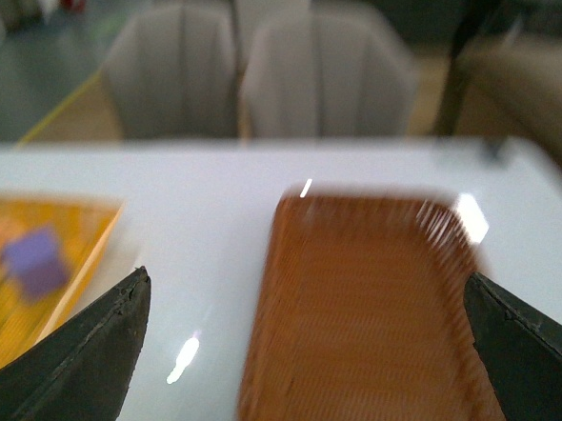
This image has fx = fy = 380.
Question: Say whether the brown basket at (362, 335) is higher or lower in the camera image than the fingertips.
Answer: Lower

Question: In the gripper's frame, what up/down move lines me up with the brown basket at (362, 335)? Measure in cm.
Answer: Down: 25.7 centimeters

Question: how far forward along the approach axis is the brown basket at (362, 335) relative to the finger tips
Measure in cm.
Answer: 19.7 centimeters

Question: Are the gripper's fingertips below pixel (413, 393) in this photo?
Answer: No

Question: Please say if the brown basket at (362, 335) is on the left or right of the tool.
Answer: Right

